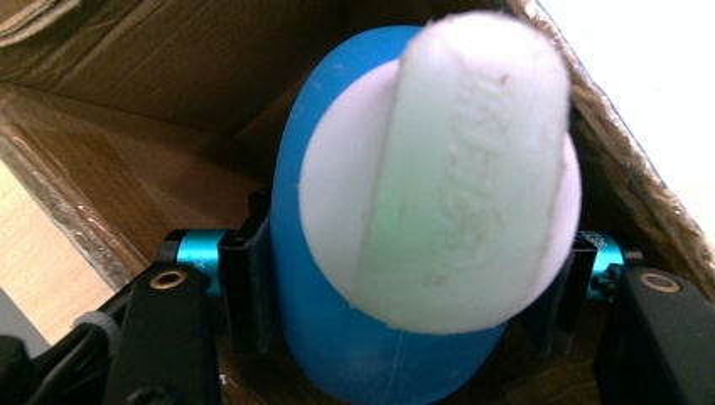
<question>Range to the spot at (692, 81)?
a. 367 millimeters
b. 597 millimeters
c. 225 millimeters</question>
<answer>c. 225 millimeters</answer>
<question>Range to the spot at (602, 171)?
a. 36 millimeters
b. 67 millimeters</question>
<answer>b. 67 millimeters</answer>
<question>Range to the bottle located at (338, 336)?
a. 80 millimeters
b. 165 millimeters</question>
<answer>a. 80 millimeters</answer>
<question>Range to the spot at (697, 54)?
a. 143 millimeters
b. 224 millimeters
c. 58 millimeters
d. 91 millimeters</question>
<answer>b. 224 millimeters</answer>
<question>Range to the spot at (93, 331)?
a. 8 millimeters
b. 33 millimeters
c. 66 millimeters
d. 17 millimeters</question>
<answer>c. 66 millimeters</answer>
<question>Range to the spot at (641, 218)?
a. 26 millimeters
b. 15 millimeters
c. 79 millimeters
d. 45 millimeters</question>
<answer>c. 79 millimeters</answer>
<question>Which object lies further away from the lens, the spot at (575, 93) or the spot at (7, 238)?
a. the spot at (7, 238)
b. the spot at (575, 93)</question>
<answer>a. the spot at (7, 238)</answer>
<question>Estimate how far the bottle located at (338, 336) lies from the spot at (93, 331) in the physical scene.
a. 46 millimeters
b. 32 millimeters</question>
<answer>a. 46 millimeters</answer>
